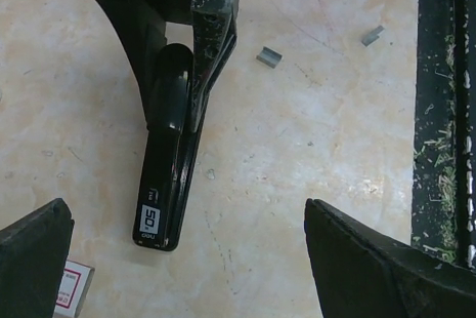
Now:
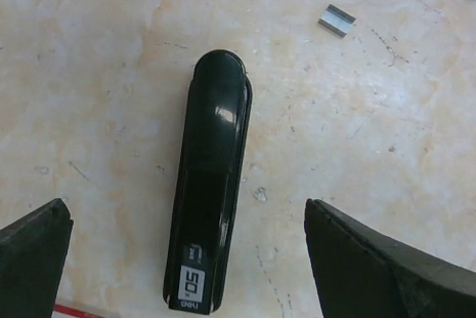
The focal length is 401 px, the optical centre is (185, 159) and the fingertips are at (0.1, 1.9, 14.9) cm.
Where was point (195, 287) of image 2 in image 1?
[152, 222]
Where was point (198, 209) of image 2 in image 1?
[156, 162]
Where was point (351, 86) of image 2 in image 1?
[280, 101]
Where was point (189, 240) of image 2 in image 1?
[149, 185]
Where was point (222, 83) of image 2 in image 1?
[177, 70]
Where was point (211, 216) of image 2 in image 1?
[166, 168]
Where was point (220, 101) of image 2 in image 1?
[175, 82]
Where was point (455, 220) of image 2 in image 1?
[359, 196]
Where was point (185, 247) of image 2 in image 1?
[146, 190]
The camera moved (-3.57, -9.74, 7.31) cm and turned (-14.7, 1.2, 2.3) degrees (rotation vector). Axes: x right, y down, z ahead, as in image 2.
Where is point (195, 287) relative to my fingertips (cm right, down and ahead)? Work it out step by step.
Same point in image 1: (152, 222)
Lens distortion: small
Without the rotation = (152, 222) rotated by (14.7, -1.2, -2.3) degrees = (144, 120)
Shift in y = 120 - 287 = -167 px
Pixels from centre = 120 - 159 = -39 px
Depth = (focal length · move down - pixels from centre · move ahead) / shift = (401 · (-9.74) - (-39) · 7.31) / (-167) = (-3905.74 - (-285.09)) / (-167) = -3620.65 / (-167) = 21.7 cm
Right of the camera = (x - centre x) · depth / focal length = (195 - 185) · 21.7 / 401 = 0.5 cm
Down from the camera = (y - centre y) · depth / focal length = (287 - 159) · 21.7 / 401 = 6.9 cm
Offset = (right, down, depth) - fingertips = (0.5, 6.9, 21.7) - (0.1, 1.9, 14.9) = (0.4, 5.0, 6.8) cm
Between the fingers? no
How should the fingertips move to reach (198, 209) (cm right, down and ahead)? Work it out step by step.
Same point in image 1: (156, 162)
Lens distortion: small
Without the rotation = (156, 162) rotated by (14.7, -1.2, -2.3) degrees = (144, 58)
Shift in y = 58 - 209 = -151 px
Pixels from centre = 58 - 159 = -101 px
Depth = (focal length · move down - pixels from centre · move ahead) / shift = (401 · (-9.74) - (-101) · 7.31) / (-151) = (-3905.74 - (-738.31)) / (-151) = -3167.43 / (-151) = 21.0 cm
Right of the camera = (x - centre x) · depth / focal length = (198 - 185) · 21.0 / 401 = 0.7 cm
Down from the camera = (y - centre y) · depth / focal length = (209 - 159) · 21.0 / 401 = 2.6 cm
Offset = (right, down, depth) - fingertips = (0.7, 2.6, 21.0) - (0.1, 1.9, 14.9) = (0.6, 0.7, 6.1) cm
Between the fingers? no
